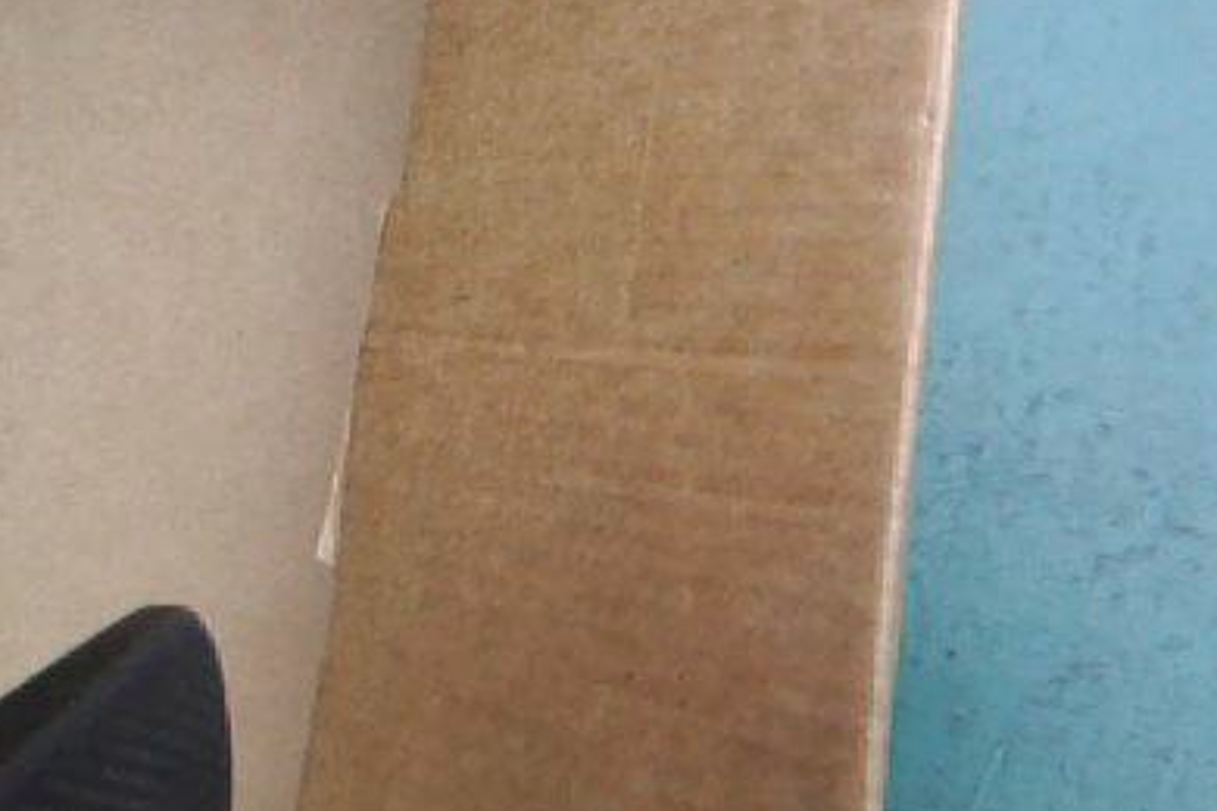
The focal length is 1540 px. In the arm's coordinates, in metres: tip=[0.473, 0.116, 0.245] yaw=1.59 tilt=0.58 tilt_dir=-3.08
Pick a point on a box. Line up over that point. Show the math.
Box: at (79, 113)
Spot straight below the gripper: (771, 675)
Offset right in the image: about -0.136 m
Offset up in the image: about 0.104 m
Image right, in the arm's axes = (cos(yaw), sin(yaw)) = (cos(1.59), sin(1.59)) = (-0.019, 1.000)
Image up, in the arm's axes = (-sin(yaw), cos(yaw)) = (-1.000, -0.019)
Move = offset right * image right + offset up * image up = -0.136 * (-0.019, 1.000) + 0.104 * (-1.000, -0.019) = (-0.101, -0.138) m
New position = tip + move = (0.473, 0.116) + (-0.101, -0.138) = (0.372, -0.022) m
Distance to move = sqrt((-0.101)^2 + (-0.138)^2) = 0.171 m
Lined up before the move (within 0.02 m)? 0.171 >= 0.02, so no
